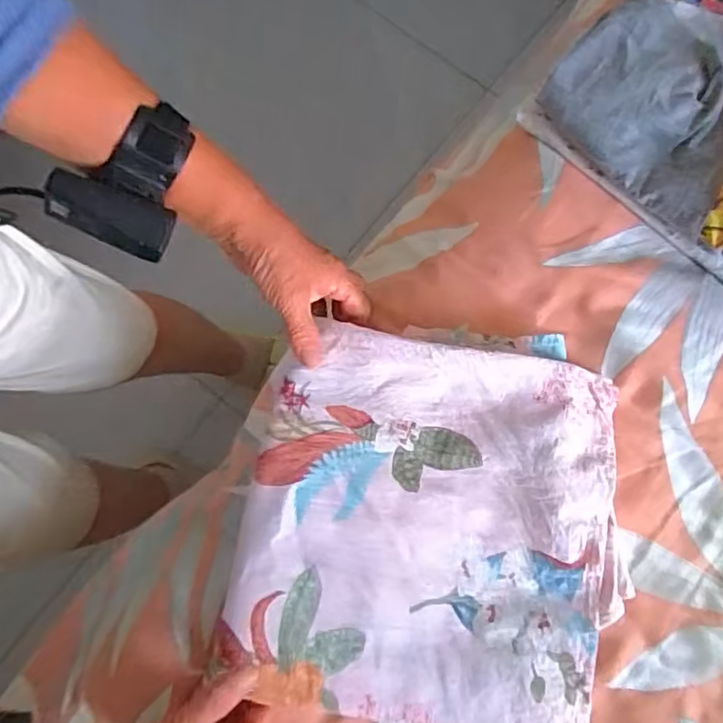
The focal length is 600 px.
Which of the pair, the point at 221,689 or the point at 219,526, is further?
the point at 219,526

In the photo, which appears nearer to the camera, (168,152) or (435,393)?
(168,152)

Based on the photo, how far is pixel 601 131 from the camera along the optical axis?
447 mm

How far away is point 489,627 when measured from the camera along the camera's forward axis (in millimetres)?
466

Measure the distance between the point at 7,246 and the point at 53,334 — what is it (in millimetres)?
86

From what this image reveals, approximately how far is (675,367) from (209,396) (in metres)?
0.863

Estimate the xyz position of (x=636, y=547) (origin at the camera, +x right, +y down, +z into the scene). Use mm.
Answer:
(225, 150, 456)

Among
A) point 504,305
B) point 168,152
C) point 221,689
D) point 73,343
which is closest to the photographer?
point 168,152

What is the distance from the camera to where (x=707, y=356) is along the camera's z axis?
0.456 meters

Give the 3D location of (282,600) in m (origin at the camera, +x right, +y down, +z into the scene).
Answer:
(-0.051, 0.177, 0.482)

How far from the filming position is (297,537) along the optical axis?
488mm

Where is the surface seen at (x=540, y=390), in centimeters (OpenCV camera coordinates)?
(14.3, 2.2, 45.0)

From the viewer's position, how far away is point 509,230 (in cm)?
49.8

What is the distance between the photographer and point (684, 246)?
46.4cm

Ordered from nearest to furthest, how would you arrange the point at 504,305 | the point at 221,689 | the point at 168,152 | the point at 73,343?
the point at 168,152 < the point at 221,689 < the point at 504,305 < the point at 73,343

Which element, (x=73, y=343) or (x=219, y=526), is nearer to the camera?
(x=219, y=526)

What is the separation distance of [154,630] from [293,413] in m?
0.207

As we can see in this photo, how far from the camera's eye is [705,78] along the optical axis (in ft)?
1.396

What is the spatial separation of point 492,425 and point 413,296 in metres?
0.133

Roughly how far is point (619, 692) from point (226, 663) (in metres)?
0.298

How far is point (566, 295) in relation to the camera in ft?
1.575

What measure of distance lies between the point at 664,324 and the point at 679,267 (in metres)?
0.053

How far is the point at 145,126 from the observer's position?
0.400m
